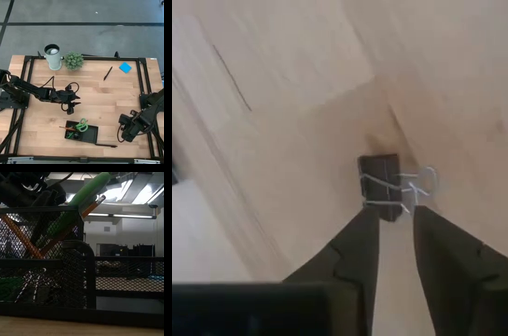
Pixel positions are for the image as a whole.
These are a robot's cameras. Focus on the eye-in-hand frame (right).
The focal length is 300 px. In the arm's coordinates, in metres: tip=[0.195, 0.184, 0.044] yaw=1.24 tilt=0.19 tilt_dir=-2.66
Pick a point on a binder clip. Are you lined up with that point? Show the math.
Binder clip: at (381, 188)
Going straight down, the gripper lands at: (405, 183)
Offset right in the picture ≈ -0.011 m
Offset up in the picture ≈ -0.001 m
Picture right, in the arm's axes = (cos(yaw), sin(yaw)) = (cos(1.24), sin(1.24)) = (0.325, 0.946)
Picture up, in the arm's axes = (-sin(yaw), cos(yaw)) = (-0.946, 0.325)
Move = offset right × picture right + offset up × picture up = -0.011 × (0.325, 0.946) + (-0.001) × (-0.946, 0.325) = (-0.003, -0.011) m
Target = tip + move = (0.195, 0.184) + (-0.003, -0.011) = (0.192, 0.173) m
Length of the move = √((-0.003)² + (-0.011)²) = 0.011 m
Lined up (within 0.02 m)? 0.011 < 0.02, so yes
